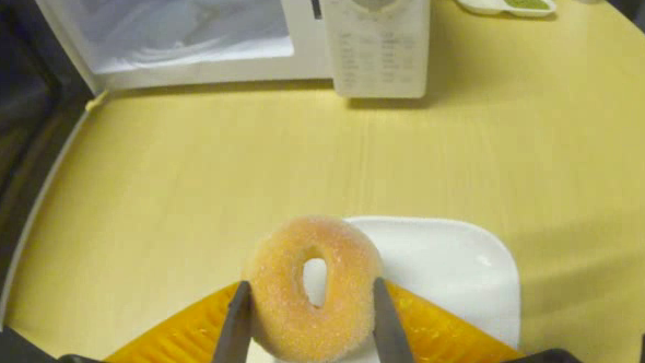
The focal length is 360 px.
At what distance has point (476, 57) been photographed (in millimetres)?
327

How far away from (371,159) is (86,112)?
36.2 cm

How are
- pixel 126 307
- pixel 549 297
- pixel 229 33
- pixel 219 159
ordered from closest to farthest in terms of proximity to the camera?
pixel 549 297 → pixel 126 307 → pixel 219 159 → pixel 229 33

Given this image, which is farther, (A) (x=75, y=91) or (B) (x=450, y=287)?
(A) (x=75, y=91)

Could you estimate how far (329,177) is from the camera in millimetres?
261

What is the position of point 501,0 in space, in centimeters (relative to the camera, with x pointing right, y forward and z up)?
(25.4, 38.1, 27.5)

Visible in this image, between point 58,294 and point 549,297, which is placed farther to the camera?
point 58,294

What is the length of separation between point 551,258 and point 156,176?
0.317 m

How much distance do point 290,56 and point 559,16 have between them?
39.7 cm

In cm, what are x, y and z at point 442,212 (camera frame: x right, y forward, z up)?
(8.1, 22.8, -2.5)

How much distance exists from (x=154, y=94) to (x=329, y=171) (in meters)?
0.249

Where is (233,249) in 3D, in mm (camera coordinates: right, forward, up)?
(-61, 234, -55)

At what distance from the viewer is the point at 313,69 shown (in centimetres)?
30.9

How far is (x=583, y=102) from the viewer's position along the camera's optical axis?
0.874ft

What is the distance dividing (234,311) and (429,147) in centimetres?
20.4

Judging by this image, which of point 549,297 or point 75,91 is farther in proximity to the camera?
point 75,91

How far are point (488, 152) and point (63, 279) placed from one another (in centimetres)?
36.9

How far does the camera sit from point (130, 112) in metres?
0.354

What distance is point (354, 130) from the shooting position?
0.287 m

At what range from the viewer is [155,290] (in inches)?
8.64

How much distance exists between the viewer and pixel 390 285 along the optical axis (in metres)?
0.143

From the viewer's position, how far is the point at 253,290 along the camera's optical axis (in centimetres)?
13.7

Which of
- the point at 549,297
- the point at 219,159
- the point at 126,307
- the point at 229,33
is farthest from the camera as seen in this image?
the point at 229,33
